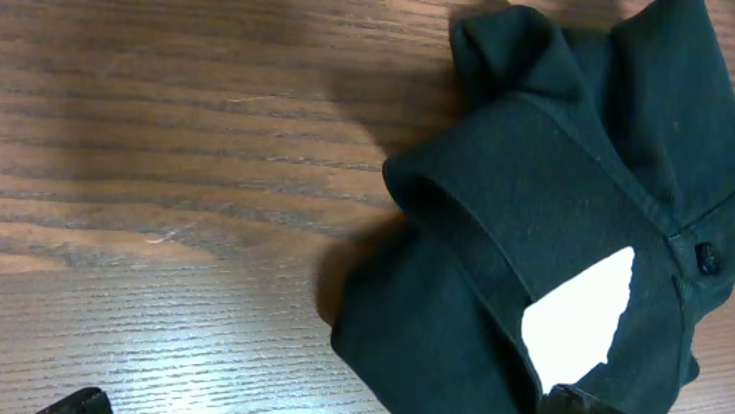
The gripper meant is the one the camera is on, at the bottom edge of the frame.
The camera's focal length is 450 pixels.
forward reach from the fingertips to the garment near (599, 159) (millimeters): 89
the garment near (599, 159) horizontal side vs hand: right
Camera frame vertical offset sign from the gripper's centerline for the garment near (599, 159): up
